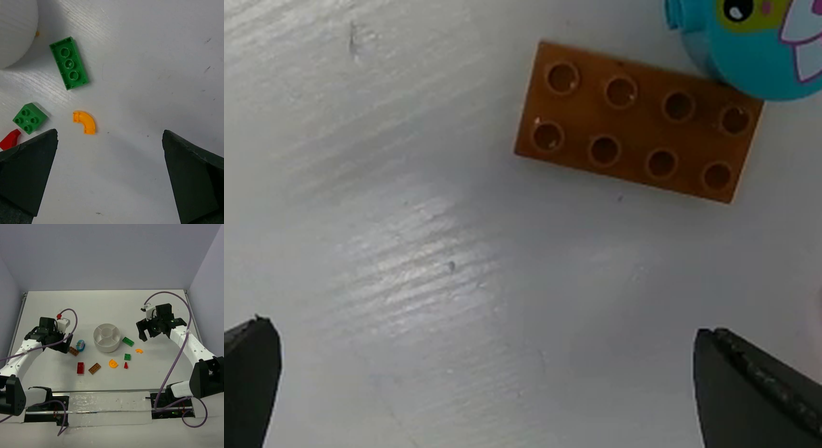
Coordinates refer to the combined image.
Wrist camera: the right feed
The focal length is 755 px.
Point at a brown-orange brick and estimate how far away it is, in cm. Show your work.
Pixel: (636, 123)
Endpoints: (527, 97), (750, 148)
Apparent size = sqrt((750 - 527)^2 + (148 - 97)^2) = 229 px
True size ≈ 6.3 cm
Depth = focal length * true size / apparent size = 755 * 6.3 / 229 = 20.8 cm
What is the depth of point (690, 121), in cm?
20.7
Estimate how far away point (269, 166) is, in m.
0.220
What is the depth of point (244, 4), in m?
0.205
